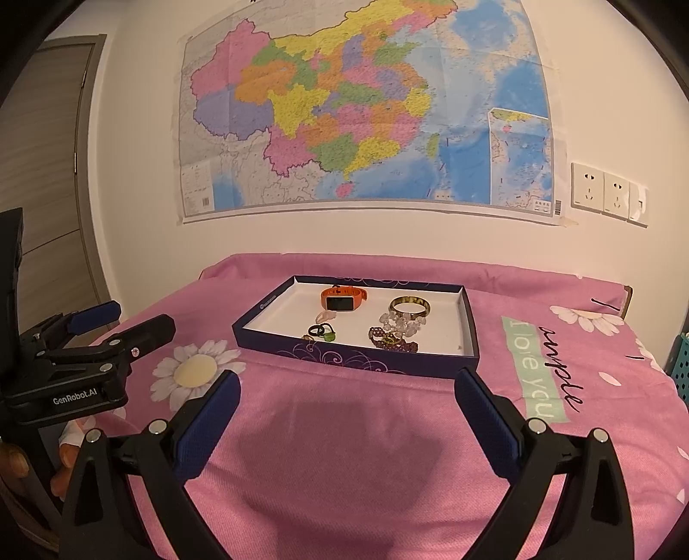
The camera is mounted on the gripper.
Need the closer of the surface at (402, 118) and the surface at (394, 355) to the camera.
the surface at (394, 355)

Need the closer of the surface at (203, 498) and the surface at (201, 299) to the camera.
the surface at (203, 498)

Need the closer of the surface at (442, 452) and the surface at (349, 123) to the camera.
the surface at (442, 452)

For this image, determine the depth of the surface at (473, 279). No need to be exact.
45 cm

I'd like to know the distance between the surface at (203, 498) and the surface at (394, 355). No need to be exact.
22 cm

